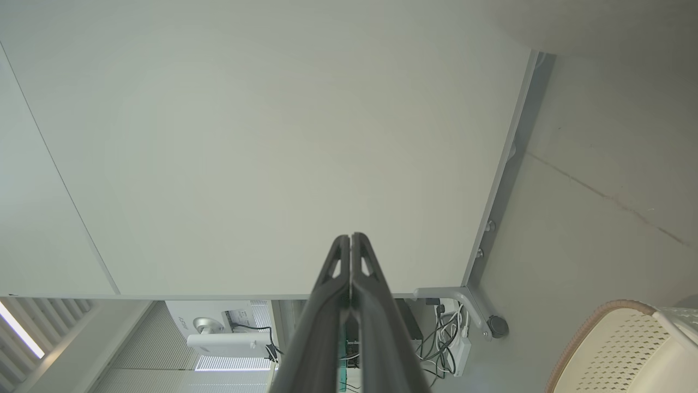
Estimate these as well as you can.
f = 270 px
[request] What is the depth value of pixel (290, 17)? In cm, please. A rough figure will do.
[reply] 51 cm
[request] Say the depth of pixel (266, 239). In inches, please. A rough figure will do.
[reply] 29 in
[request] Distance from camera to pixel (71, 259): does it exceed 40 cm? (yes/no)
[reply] yes
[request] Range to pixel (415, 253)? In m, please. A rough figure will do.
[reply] 0.78 m
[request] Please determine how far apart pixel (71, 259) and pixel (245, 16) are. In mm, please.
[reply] 832 mm
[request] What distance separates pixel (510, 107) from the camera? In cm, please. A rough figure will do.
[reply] 61 cm
